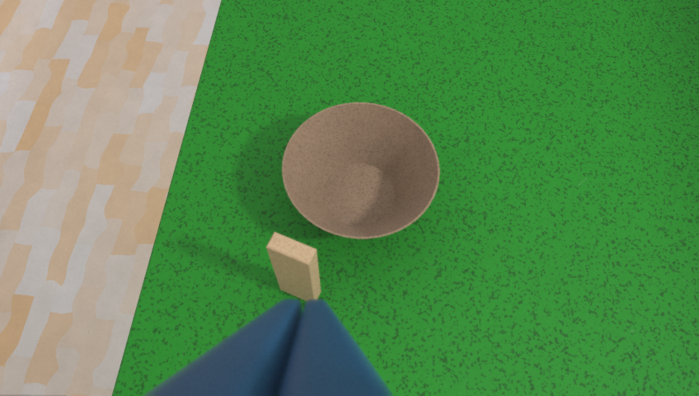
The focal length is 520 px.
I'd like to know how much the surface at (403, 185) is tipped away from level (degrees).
56

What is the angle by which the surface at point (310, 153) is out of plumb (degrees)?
32

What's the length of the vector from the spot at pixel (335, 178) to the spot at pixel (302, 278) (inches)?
4.4

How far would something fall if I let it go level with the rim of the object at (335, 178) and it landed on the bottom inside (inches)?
1.7

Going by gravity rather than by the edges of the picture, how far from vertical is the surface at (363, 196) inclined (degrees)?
90

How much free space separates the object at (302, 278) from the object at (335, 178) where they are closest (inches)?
1.1

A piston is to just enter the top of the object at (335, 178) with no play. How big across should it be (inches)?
4.3

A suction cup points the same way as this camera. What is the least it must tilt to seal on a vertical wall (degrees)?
63

